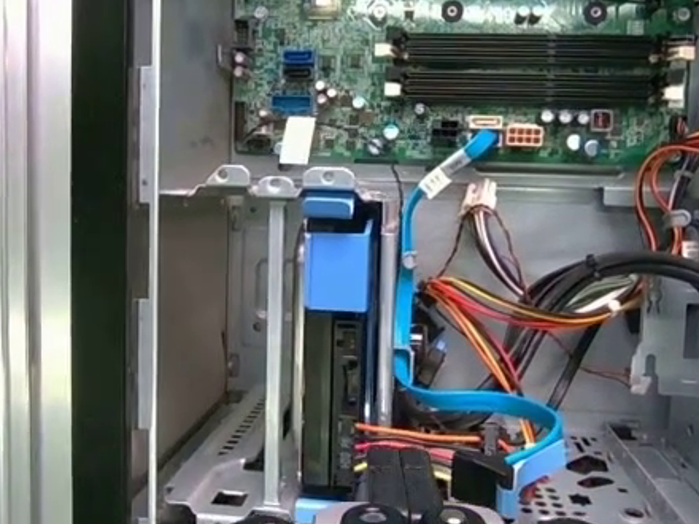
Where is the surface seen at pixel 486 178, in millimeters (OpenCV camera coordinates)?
(76, -46, 344)

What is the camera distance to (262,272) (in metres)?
0.371

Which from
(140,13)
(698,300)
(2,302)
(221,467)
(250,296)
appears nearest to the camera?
(140,13)

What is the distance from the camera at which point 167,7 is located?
0.868 ft

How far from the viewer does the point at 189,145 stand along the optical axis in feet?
0.982

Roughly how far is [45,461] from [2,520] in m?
0.051

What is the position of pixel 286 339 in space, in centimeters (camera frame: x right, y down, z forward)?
(-2.2, 2.7, 22.4)

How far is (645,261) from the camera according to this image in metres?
0.277

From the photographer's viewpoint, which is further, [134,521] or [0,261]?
[0,261]

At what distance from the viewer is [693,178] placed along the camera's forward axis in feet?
1.012

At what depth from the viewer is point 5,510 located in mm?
412

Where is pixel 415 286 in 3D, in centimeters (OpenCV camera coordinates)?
(3.7, 1.4, 35.6)

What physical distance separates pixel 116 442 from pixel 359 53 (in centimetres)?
22.9

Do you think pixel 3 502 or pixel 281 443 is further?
pixel 3 502

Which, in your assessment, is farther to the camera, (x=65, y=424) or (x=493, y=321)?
(x=65, y=424)

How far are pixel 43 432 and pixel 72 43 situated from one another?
294mm

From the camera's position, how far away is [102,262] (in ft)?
0.663

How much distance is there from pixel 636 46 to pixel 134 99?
0.251 metres

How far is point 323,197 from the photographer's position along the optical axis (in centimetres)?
20.4

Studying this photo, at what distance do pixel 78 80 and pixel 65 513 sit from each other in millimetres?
320

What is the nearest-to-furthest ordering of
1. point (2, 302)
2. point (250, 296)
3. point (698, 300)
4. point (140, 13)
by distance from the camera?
point (140, 13) < point (698, 300) < point (250, 296) < point (2, 302)

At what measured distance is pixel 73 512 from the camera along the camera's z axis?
0.695 feet

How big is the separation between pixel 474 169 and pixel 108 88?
0.683 feet
